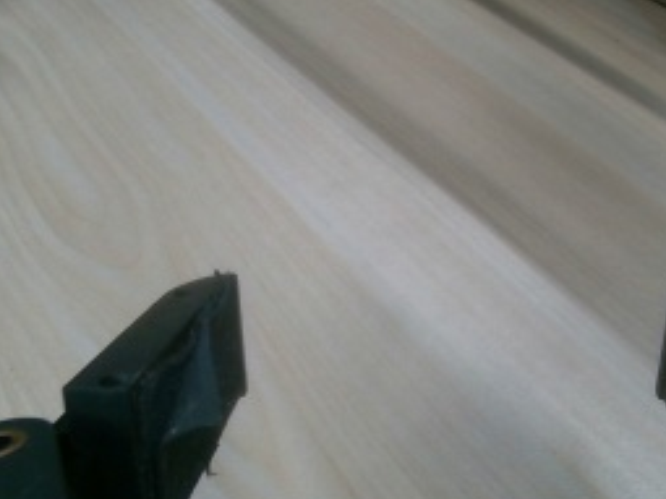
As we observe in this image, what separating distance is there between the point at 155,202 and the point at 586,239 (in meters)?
0.132

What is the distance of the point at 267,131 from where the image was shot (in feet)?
0.641

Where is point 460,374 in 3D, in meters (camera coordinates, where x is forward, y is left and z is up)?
(0.140, -0.033, -0.032)

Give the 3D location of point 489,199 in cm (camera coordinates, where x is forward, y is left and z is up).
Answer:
(16.6, -4.7, 1.5)

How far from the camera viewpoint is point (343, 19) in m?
0.219

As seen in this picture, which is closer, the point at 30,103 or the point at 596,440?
the point at 596,440

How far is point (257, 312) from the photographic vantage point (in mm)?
161

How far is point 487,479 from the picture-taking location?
0.127 metres

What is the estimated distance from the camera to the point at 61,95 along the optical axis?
0.223 m

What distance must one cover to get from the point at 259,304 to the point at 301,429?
0.124 feet

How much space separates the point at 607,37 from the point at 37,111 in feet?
0.676

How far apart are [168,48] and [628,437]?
0.676ft

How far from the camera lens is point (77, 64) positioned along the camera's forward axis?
23.2cm

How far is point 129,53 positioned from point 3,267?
95 millimetres

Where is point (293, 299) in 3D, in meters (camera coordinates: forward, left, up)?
(0.161, 0.010, -0.014)

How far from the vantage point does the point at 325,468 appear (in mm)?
135

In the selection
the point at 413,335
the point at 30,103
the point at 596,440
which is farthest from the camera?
the point at 30,103

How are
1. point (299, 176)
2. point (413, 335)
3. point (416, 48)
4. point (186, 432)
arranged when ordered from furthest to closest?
point (416, 48), point (299, 176), point (413, 335), point (186, 432)

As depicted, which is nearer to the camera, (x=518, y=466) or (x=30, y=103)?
(x=518, y=466)

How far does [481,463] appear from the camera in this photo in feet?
0.422

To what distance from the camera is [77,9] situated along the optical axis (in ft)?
0.822

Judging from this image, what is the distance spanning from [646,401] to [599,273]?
0.036 m

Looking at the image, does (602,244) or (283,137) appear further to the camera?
(283,137)
